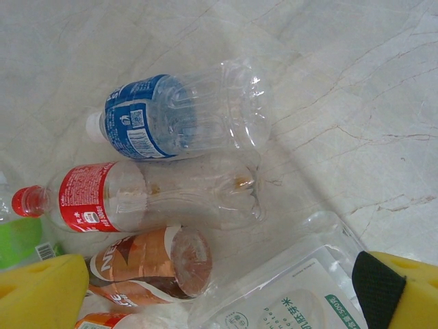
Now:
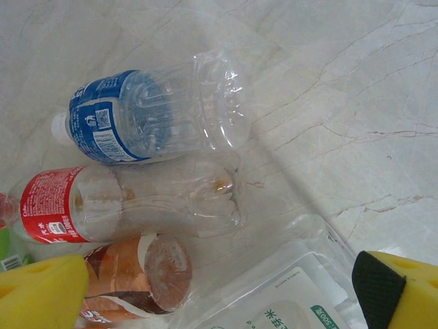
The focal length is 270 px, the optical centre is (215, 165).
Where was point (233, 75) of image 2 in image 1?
[256, 80]
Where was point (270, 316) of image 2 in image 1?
[286, 303]
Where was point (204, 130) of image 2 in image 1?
[230, 130]
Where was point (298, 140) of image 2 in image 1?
[315, 142]
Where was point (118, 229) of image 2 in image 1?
[146, 220]
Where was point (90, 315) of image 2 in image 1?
[118, 298]
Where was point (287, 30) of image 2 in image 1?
[306, 38]
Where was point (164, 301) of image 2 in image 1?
[188, 287]
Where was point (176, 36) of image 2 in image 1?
[202, 43]
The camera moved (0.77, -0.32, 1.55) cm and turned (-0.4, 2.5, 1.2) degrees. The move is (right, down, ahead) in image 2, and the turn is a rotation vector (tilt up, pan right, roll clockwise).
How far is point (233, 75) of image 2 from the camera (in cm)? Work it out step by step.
In image 1: (256, 80)
Lens distortion: small
With the camera's turn undone = (256, 80) rotated by (0.4, -2.5, -1.2) degrees = (242, 78)
Disparity in x = 242 - 233 = 9 px, too small to triangulate
Depth ≈ 17.3 cm
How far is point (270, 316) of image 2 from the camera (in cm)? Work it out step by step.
In image 1: (286, 303)
Lens distortion: small
With the camera's turn undone = (286, 303) rotated by (0.4, -2.5, -1.2) degrees = (276, 298)
Disparity in y = 298 - 316 = -18 px
Pixels from centre = 298 - 165 = 133 px
Depth = (focal length × move down - pixels from centre × move ahead) / disparity = (270 × (-0.32) - 133 × 1.55) / (-18) = (-86.4 - 206.15) / (-18) = -292.55 / (-18) = 16.3 cm
